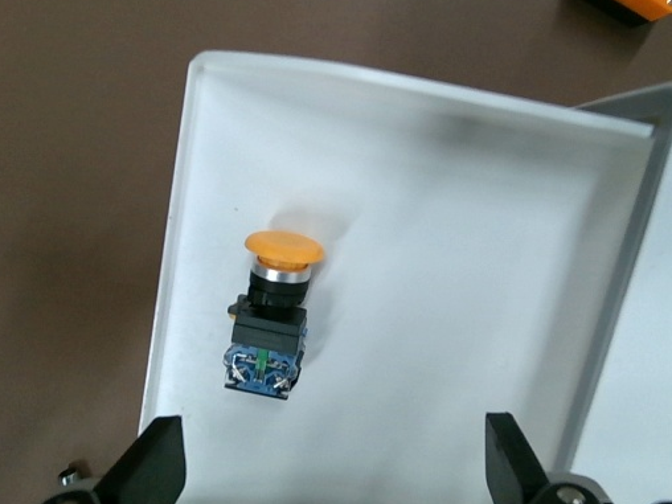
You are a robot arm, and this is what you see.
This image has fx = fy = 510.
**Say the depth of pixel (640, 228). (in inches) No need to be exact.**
Looks like 8 in.

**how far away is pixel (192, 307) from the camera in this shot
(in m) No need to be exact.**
Depth: 0.28 m.

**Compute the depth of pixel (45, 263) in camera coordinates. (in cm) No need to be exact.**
I'd say 51 cm.

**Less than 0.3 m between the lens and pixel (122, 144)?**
no

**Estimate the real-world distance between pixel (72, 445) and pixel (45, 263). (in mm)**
Best guess: 193 mm.

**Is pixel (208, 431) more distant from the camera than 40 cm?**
no

